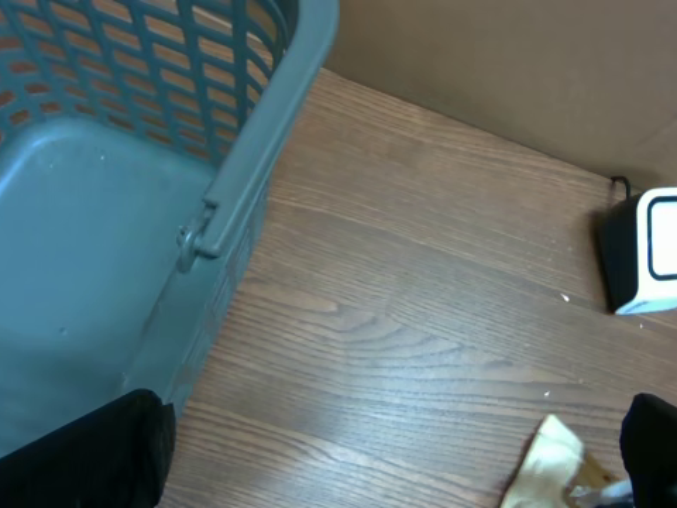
**Robot, how far forward along the tool axis is the grey basket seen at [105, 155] from your fingertips? A rough figure will do. Tell me briefly.**
359 mm more.

**Does aligning the hand with the grey basket involve moving right? (yes/no)**
No.

